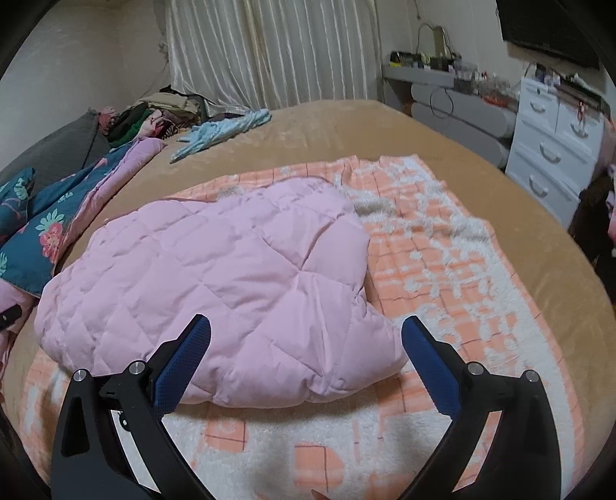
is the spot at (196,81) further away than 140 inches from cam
Nope.
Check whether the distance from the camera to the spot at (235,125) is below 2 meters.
Yep.
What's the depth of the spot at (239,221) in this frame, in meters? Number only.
0.262
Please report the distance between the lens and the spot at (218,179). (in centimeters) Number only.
56.1
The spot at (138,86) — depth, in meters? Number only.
1.687
